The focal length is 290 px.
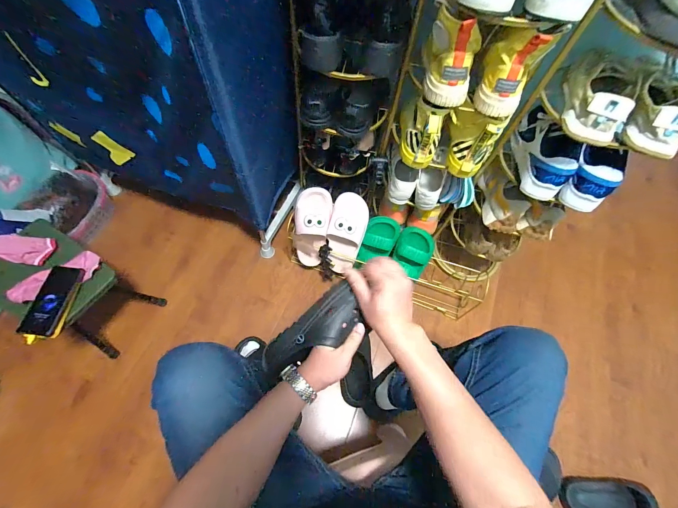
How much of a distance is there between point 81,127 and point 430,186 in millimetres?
940

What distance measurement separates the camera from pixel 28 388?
794mm

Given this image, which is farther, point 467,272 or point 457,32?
point 467,272

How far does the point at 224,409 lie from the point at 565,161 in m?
0.759

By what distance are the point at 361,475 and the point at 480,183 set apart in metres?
0.765

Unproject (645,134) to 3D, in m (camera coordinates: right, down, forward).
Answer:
(0.510, -0.199, 0.490)

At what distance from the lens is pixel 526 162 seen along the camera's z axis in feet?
2.109

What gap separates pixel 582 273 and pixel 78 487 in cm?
167.3

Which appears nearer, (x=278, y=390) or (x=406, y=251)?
(x=278, y=390)

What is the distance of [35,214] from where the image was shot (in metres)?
0.847

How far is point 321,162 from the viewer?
84.0 cm

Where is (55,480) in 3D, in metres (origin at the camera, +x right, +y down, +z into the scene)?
(-0.710, 0.569, 0.739)

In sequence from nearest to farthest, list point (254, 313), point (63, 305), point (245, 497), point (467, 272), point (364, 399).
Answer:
point (245, 497), point (63, 305), point (364, 399), point (254, 313), point (467, 272)

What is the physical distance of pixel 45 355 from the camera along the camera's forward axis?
32.36 inches

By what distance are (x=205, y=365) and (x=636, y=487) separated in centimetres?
108.7

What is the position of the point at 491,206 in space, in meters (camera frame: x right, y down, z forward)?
(0.397, -0.123, 0.767)

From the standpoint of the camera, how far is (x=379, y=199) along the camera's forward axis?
965 mm

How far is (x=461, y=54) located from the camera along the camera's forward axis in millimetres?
479

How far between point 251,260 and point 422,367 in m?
0.775

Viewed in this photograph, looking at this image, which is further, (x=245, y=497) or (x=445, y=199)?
(x=445, y=199)

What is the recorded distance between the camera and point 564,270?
3.584 ft

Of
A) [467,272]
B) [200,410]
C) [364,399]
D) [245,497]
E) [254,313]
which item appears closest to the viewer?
[245,497]

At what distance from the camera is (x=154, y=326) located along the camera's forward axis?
91.5 cm
